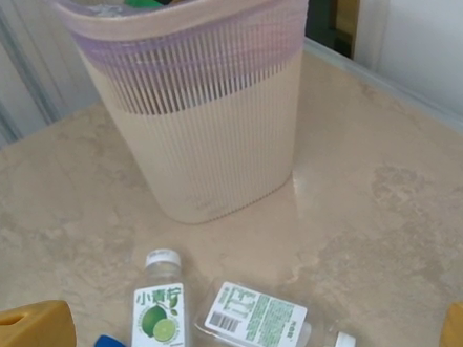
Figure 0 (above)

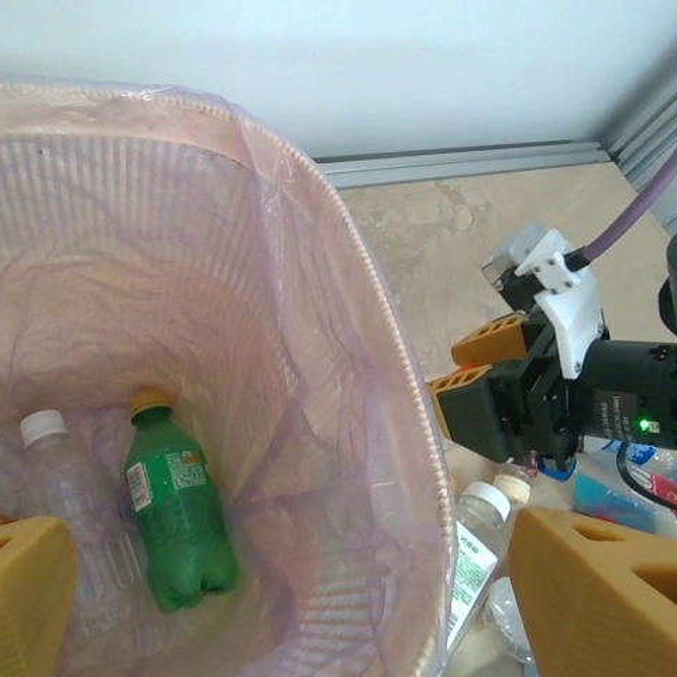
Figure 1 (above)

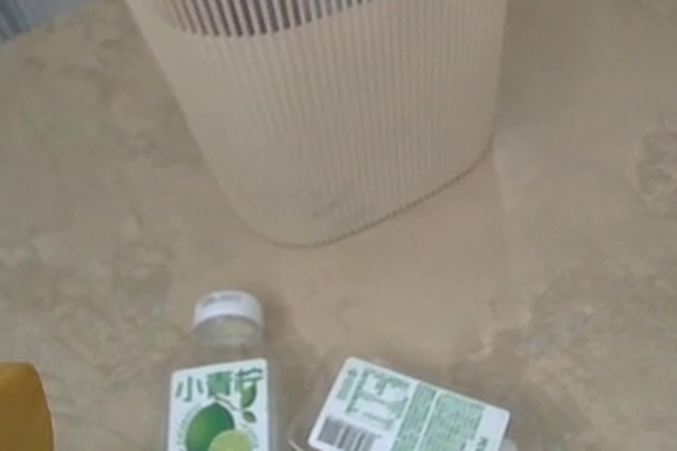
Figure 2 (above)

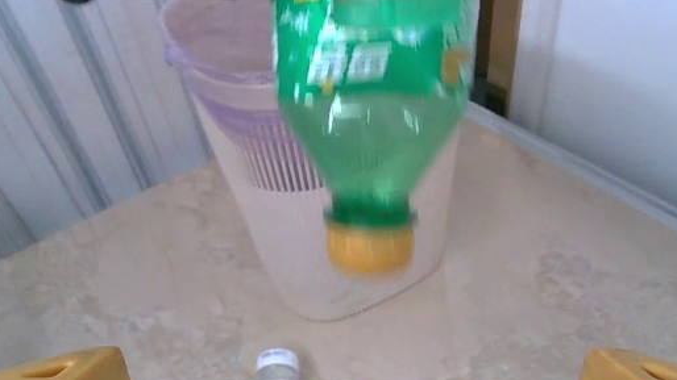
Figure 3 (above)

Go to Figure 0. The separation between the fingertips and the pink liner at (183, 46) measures 28.8 cm.
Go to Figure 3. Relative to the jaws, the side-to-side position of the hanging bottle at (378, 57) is 0.6 cm right.
